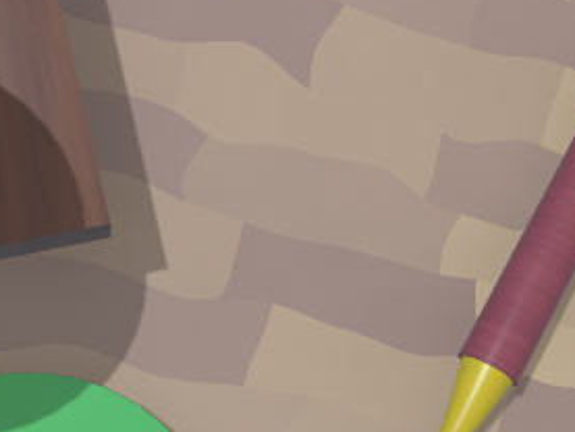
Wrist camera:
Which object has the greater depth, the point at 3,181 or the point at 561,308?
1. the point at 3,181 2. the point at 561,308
2
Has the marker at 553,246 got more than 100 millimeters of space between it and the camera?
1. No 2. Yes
2
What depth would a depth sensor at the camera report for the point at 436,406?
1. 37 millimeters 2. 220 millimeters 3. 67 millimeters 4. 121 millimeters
2
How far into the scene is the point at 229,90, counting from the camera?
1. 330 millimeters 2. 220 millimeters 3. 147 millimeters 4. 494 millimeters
2
